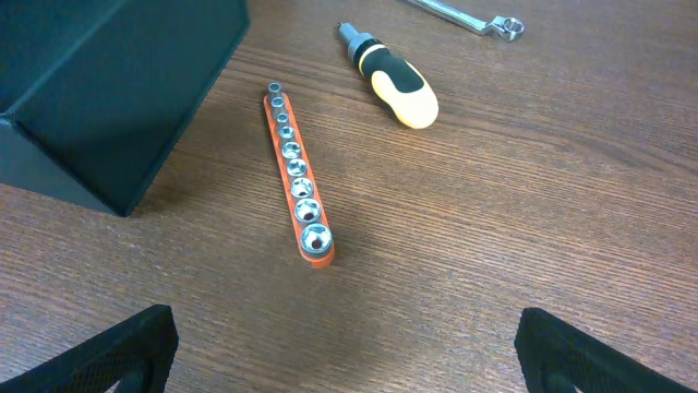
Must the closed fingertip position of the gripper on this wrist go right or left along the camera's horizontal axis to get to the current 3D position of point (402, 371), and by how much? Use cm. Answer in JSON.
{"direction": "right", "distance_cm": 2.7}

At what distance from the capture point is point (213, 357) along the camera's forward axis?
0.166 metres

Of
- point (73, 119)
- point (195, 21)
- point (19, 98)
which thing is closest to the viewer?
point (19, 98)

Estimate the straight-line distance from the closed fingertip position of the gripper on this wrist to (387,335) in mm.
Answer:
88

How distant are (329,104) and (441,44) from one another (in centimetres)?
11.1

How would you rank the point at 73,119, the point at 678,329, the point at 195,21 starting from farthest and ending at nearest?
the point at 195,21 → the point at 678,329 → the point at 73,119

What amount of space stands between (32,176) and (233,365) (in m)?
0.138

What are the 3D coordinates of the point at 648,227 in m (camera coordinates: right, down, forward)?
(0.181, 0.019, 0.209)

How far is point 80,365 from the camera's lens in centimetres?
6.2

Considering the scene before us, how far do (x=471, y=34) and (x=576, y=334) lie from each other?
276 mm

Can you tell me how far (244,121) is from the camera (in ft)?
0.774

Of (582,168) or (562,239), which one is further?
(582,168)

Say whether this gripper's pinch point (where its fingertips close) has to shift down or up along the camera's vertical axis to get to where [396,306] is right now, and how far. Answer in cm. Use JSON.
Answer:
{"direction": "down", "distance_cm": 2.2}

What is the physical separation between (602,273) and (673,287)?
0.038m

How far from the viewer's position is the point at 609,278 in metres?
0.192

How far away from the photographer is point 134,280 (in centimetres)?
18.2

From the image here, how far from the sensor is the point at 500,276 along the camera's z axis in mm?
190

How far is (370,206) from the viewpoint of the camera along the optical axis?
0.682ft

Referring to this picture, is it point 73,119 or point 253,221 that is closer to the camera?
point 73,119

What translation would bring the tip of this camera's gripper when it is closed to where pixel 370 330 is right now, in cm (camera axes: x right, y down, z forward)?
(1.2, 3.2, 8.0)

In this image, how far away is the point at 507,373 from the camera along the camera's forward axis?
0.548 ft

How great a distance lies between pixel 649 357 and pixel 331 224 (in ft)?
0.567

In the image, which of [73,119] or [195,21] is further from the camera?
[195,21]

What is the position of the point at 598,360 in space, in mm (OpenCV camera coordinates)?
(47, 31, 65)

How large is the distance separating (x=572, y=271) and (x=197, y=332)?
7.85 inches

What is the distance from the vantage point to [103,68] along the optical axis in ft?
0.538

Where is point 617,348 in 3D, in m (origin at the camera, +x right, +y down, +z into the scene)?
(0.136, 0.077, 0.175)
